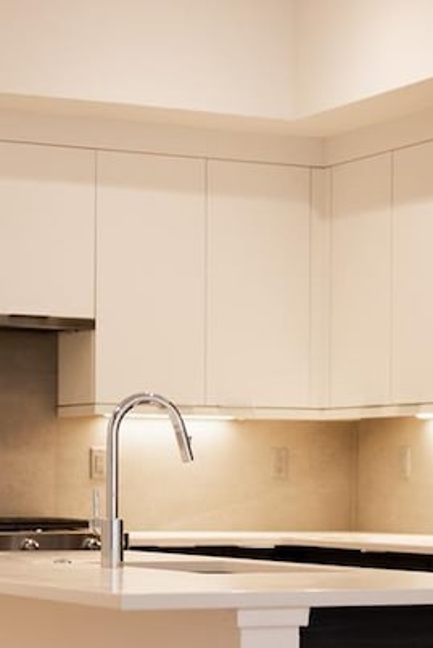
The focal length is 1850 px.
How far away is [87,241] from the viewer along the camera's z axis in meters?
6.70

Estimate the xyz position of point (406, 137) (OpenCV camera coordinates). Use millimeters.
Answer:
(673, -658, 6636)

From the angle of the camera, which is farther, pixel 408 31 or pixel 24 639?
pixel 408 31

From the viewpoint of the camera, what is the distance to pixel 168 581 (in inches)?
135

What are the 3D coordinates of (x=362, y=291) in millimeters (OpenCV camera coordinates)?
(538, -117, 6831)

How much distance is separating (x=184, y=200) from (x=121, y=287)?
1.39ft

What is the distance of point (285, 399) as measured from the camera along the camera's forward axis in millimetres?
7022

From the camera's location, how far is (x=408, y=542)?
6.12 m

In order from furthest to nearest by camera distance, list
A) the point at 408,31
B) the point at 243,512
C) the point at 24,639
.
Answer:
the point at 243,512 > the point at 408,31 > the point at 24,639

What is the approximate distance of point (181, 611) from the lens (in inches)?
133

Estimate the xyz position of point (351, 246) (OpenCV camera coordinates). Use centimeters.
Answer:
(50, -29, 694)

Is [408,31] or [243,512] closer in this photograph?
[408,31]

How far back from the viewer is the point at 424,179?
6509mm

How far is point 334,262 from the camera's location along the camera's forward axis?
7.06 m

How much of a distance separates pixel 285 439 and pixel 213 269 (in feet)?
2.93

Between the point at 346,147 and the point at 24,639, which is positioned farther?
the point at 346,147

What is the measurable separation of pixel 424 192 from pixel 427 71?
1.93ft

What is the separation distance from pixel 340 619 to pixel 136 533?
3.78 metres

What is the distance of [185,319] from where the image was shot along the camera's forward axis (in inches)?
270

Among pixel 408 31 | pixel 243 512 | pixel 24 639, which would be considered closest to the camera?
pixel 24 639

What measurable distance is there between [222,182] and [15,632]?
3170mm

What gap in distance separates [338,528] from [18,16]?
2499 mm

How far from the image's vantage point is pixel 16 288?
655 centimetres
